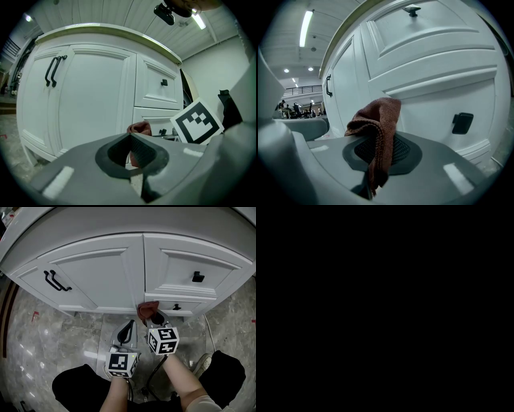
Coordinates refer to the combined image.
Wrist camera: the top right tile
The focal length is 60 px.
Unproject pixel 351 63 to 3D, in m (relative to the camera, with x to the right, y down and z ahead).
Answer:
(-0.106, -0.112, 0.152)

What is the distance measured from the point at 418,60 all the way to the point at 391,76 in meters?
0.05

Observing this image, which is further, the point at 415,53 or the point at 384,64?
the point at 384,64

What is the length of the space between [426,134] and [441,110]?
1.89 inches

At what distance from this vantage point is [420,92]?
0.08 meters

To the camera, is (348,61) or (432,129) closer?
(432,129)

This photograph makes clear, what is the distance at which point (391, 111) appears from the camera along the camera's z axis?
0.287ft

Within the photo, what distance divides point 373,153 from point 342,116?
23.0 centimetres

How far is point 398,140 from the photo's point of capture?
69 millimetres

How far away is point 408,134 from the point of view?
7.8 cm

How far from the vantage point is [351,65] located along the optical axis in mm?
154

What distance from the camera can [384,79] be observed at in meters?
0.10

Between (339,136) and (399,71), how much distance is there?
52.5 cm

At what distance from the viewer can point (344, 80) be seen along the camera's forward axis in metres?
0.18

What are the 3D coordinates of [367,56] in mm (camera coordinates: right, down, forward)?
(-41, -99, 115)

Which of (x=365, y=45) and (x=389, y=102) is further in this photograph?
(x=365, y=45)

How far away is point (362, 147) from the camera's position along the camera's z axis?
0.06m
